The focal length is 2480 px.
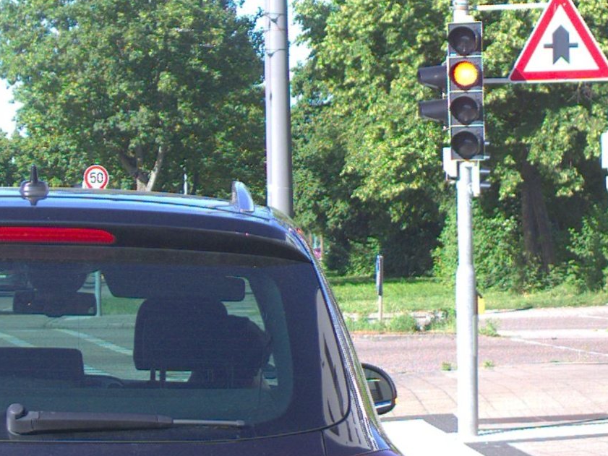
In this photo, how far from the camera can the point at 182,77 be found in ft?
225

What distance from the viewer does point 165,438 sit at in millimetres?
4711

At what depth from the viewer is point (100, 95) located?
2636 inches

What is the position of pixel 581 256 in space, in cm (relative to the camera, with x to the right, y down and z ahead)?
(588, 61, 5289)

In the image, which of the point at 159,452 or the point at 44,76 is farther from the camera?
the point at 44,76

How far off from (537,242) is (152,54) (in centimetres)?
1472

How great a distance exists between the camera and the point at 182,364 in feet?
15.8

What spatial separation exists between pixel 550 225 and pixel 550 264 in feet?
2.69

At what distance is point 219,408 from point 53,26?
64379 mm

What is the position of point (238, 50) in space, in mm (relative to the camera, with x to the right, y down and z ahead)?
(-1780, -4791, 67244)

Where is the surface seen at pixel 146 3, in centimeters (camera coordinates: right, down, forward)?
(-429, -607, 6744)

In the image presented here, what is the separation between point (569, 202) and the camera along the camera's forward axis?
175ft

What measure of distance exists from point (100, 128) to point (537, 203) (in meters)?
16.8

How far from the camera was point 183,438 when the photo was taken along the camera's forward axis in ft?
15.5

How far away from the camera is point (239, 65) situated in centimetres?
6811

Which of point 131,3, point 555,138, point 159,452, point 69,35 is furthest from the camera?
point 69,35

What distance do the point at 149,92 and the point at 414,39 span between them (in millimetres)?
16668

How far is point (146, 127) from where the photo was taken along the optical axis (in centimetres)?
6852

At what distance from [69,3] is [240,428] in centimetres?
6351

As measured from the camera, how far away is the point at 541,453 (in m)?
18.2

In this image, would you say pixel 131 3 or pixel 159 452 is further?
pixel 131 3

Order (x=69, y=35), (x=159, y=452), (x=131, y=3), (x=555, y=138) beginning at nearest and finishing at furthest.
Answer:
(x=159, y=452)
(x=555, y=138)
(x=131, y=3)
(x=69, y=35)

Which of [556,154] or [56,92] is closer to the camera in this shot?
[556,154]
